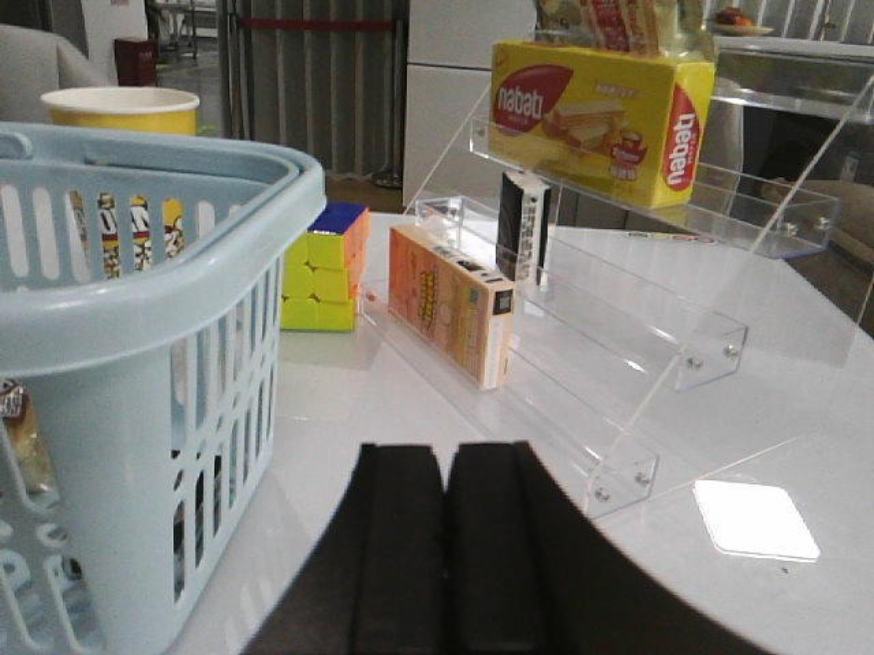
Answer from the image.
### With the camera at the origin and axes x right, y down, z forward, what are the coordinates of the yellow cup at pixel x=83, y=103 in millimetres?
(-289, -173, 562)

